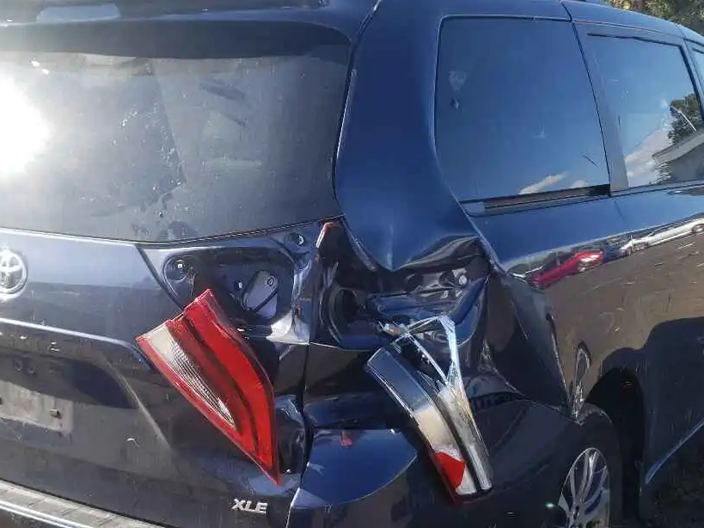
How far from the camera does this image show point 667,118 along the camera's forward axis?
4104mm

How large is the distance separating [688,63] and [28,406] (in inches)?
119

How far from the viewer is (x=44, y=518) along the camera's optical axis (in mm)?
2565

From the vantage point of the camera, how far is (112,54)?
109 inches

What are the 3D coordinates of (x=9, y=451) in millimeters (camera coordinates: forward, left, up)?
(2692, 871, -476)

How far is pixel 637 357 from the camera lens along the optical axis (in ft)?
11.2

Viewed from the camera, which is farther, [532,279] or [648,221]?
[648,221]

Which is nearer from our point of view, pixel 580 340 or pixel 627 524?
pixel 580 340

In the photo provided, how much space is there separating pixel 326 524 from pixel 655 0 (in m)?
48.8

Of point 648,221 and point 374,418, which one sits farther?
point 648,221

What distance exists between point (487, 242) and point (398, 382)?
1.59 ft

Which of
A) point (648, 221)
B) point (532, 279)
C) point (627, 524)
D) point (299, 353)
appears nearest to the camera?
point (299, 353)

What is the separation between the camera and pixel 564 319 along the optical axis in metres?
2.89

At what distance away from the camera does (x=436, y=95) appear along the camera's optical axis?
2.74 metres

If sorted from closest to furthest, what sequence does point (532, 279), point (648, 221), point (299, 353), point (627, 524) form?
point (299, 353)
point (532, 279)
point (648, 221)
point (627, 524)

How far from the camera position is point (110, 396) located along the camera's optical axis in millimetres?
2497

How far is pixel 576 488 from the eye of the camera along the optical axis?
3125 mm

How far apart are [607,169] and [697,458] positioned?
207 cm

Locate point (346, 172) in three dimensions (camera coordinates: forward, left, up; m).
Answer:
(2.45, 0.01, 0.20)

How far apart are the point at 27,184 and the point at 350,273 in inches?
34.9

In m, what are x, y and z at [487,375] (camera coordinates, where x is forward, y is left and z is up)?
(2.55, -0.31, -0.26)

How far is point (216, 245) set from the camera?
2.38 m

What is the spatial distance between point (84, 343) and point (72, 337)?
0.04m
